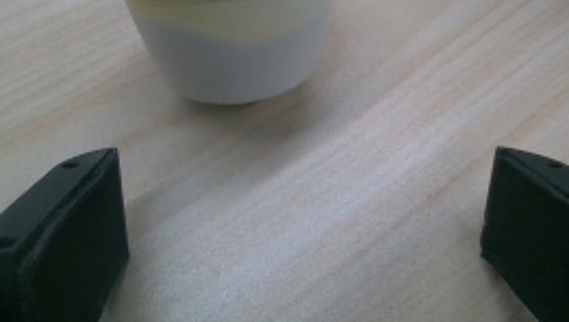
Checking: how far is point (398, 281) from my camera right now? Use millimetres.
105 mm
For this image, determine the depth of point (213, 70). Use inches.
4.1 in
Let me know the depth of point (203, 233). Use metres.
0.107 m
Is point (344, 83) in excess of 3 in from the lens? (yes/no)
Yes
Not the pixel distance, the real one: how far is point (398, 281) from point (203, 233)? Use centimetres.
4.4 cm
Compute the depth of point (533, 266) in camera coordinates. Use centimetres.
8.0 cm
